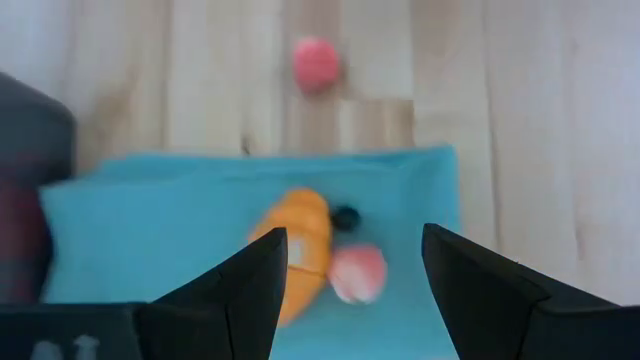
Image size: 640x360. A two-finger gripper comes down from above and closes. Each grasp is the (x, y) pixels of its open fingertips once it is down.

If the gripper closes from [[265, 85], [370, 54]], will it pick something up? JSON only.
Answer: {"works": true}

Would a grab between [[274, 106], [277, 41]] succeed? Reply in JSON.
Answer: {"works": false, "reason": "misses"}

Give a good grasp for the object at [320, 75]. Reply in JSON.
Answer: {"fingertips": [[287, 72], [348, 65]]}

